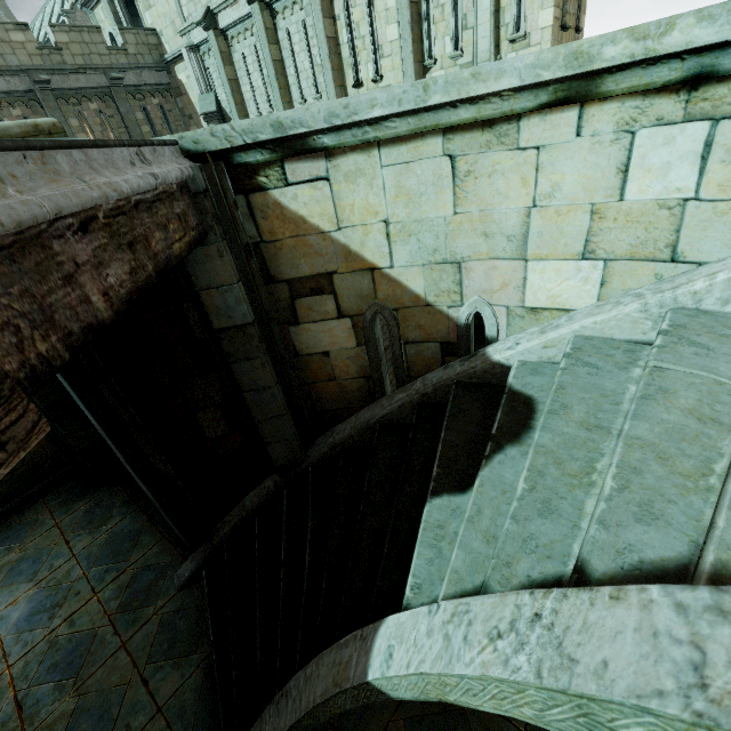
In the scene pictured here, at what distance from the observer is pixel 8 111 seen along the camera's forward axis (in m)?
15.9

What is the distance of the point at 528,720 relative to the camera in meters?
0.97

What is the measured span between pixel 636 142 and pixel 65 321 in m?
3.10

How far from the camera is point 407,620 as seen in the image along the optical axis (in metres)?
1.59

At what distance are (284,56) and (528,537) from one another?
2017cm

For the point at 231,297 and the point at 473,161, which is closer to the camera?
the point at 473,161

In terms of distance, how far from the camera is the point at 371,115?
2.61 meters

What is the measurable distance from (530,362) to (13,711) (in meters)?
6.19

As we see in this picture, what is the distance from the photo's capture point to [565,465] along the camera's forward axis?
171cm

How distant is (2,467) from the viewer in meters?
0.85

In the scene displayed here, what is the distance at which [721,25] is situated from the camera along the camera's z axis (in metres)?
1.75

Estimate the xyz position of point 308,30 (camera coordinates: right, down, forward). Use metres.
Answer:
(-2.22, -13.15, 14.34)

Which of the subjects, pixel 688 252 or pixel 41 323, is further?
pixel 688 252

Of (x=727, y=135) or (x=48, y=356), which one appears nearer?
(x=48, y=356)

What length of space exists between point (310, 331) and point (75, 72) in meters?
22.8

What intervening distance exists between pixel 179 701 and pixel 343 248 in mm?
4692

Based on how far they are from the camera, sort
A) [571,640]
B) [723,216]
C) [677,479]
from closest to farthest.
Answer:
[571,640] < [677,479] < [723,216]

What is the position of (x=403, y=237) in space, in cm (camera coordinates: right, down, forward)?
(33, -111, 317)

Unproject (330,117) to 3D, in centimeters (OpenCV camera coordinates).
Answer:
(-25, -181, 266)

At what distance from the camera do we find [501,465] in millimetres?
2127

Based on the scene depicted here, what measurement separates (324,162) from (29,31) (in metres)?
22.9

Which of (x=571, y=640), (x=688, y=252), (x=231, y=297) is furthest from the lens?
(x=231, y=297)

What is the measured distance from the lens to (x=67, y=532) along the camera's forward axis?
18.5 feet
